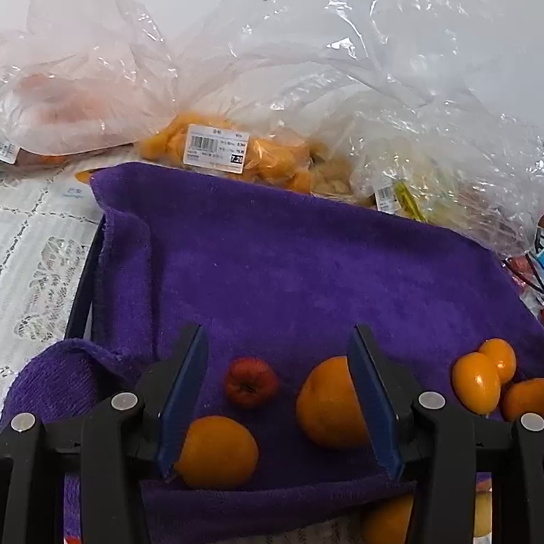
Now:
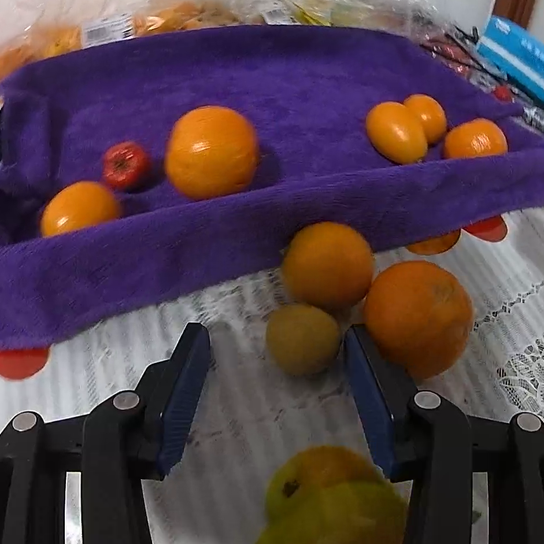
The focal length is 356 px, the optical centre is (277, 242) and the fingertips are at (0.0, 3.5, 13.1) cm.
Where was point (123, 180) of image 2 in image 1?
[249, 402]
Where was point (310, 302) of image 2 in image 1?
out of view
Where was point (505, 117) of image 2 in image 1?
out of view
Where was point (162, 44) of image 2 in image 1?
[278, 203]
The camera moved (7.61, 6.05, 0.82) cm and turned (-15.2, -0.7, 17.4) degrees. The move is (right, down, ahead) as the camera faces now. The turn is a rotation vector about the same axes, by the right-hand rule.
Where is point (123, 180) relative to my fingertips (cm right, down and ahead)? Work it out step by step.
Match in image 1: (249, 402)
Lens distortion: too large to triangulate
Depth ~ 15.4 cm
Right of the camera ~ -7.2 cm
Down from the camera ~ -2.9 cm
Offset = (right, down, depth) - fingertips = (-7.2, -2.9, 15.4) - (0.0, 3.5, 13.1) = (-7.2, -6.4, 2.3) cm
Between the fingers? no
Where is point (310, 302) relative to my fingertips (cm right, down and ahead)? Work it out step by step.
Match in image 1: out of view, so can't triangulate
Depth ~ 12.3 cm
Right of the camera = (x - centre x) * depth / focal length = (310 - 277) * 12.3 / 356 = 1.1 cm
Down from the camera = (y - centre y) * depth / focal length = (302 - 242) * 12.3 / 356 = 2.1 cm
Offset = (right, down, depth) - fingertips = (1.1, 2.1, 12.3) - (0.0, 3.5, 13.1) = (1.1, -1.4, -0.8) cm
Between the fingers? maybe
